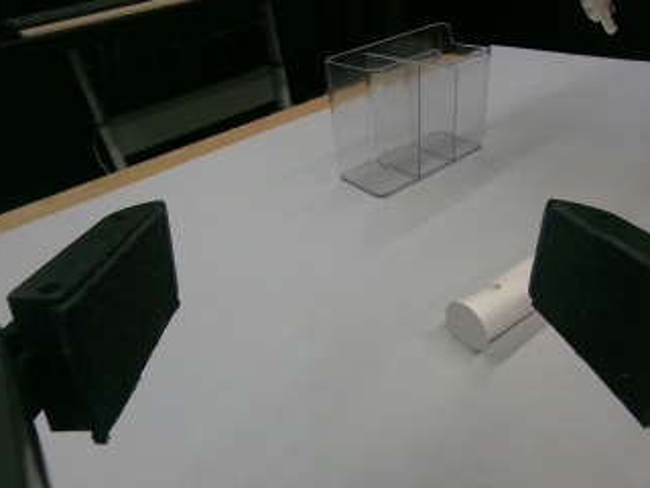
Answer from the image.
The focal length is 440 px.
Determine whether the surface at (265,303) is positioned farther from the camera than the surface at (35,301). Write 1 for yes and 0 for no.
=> 1
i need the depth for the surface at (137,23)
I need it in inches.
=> Approximately 41.9 in.
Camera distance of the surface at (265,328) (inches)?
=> Roughly 10.1 in.
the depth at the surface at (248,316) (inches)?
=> Close to 10.5 in.
